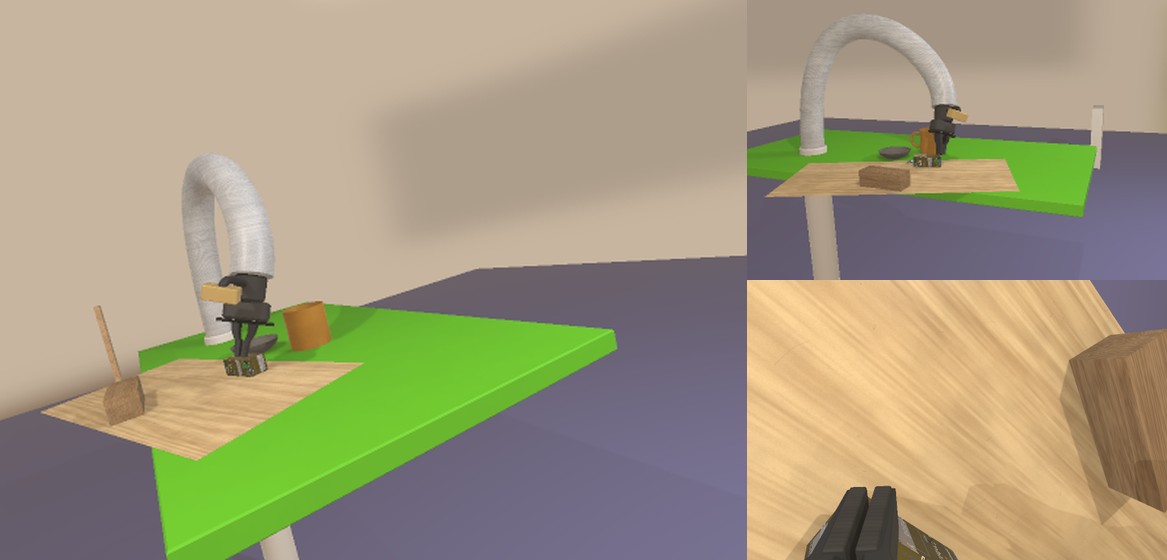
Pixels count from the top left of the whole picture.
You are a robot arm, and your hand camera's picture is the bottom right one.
The block located at column 1139, row 415 lies roughly 17 cm from the fingertips.
